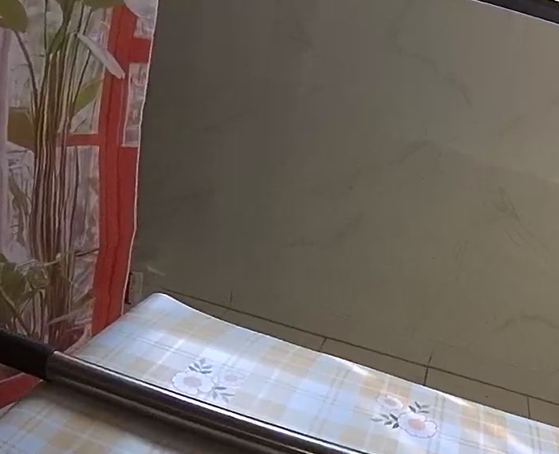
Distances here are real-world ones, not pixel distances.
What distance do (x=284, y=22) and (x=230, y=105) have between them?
26.8cm

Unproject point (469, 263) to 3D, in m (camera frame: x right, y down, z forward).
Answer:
(0.491, 0.087, 1.509)

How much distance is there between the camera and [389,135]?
1501mm

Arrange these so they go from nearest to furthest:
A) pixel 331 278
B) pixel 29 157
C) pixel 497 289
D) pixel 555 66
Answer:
pixel 29 157 → pixel 555 66 → pixel 497 289 → pixel 331 278

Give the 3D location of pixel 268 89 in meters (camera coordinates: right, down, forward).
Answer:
(-0.033, -0.366, 1.572)

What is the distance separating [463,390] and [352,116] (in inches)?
31.24

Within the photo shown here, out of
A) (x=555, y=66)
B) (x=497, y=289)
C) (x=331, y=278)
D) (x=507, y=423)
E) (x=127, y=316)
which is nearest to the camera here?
(x=507, y=423)

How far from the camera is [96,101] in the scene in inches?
36.87

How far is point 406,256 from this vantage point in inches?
61.27

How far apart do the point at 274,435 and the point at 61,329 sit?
25.58 inches

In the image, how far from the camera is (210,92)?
1622 millimetres

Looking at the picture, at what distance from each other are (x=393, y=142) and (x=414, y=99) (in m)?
0.124

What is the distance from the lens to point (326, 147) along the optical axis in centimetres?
156.1

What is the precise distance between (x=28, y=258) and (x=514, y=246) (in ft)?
3.753

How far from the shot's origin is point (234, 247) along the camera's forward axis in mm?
1702

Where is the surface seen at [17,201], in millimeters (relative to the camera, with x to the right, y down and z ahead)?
(-392, -52, 844)

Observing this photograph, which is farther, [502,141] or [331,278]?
[331,278]

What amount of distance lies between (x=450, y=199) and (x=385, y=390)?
38.88 inches

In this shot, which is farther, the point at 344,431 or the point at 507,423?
the point at 507,423

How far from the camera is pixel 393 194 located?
1.533 meters

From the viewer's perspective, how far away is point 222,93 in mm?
1613

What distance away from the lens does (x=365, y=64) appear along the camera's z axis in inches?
58.29
